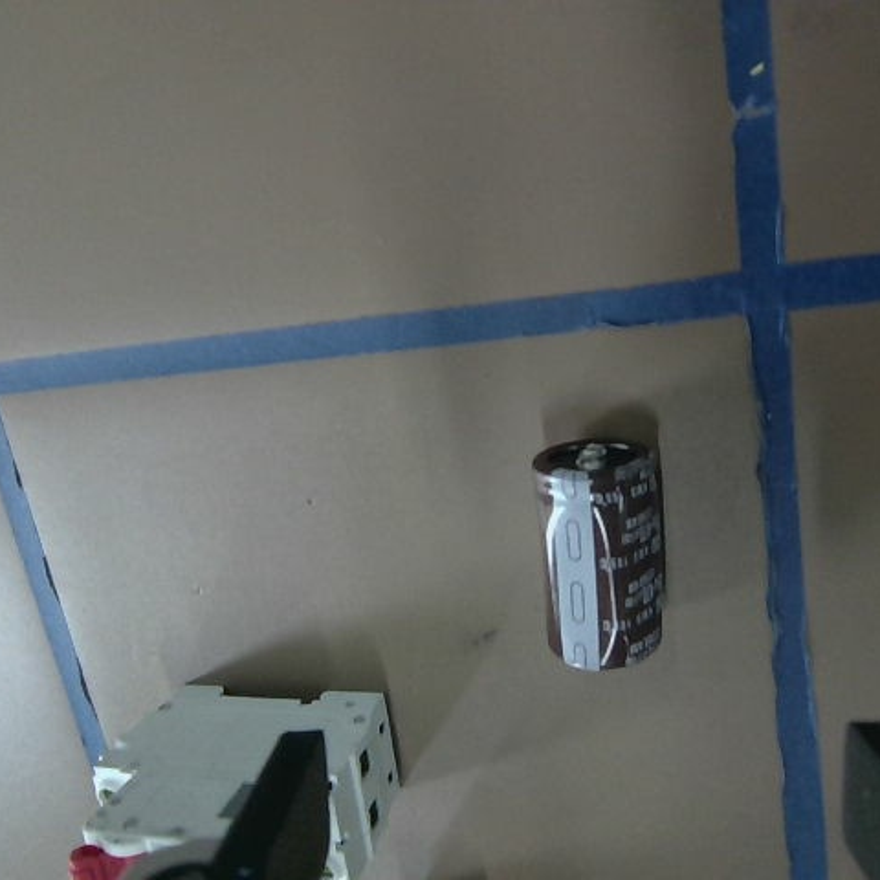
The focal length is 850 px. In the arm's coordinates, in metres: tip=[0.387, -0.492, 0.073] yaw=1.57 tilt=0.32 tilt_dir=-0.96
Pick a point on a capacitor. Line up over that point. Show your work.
Capacitor: at (600, 490)
Spot straight below the gripper: (613, 630)
Error right in the picture ≈ -0.004 m
Error up in the picture ≈ 0.035 m
Picture right, in the arm's axes = (cos(yaw), sin(yaw)) = (cos(1.57), sin(1.57)) = (0.001, 1.000)
Picture up, in the arm's axes = (-sin(yaw), cos(yaw)) = (-1.000, 0.001)
Move = error right * picture right + error up * picture up = -0.004 * (0.001, 1.000) + 0.035 * (-1.000, 0.001) = (-0.035, -0.004) m
Target = tip + move = (0.387, -0.492) + (-0.035, -0.004) = (0.352, -0.496) m
Distance to move = sqrt((-0.035)^2 + (-0.004)^2) = 0.035 m
Lined up before moving (within 0.02 m)? 0.035 >= 0.02, so no
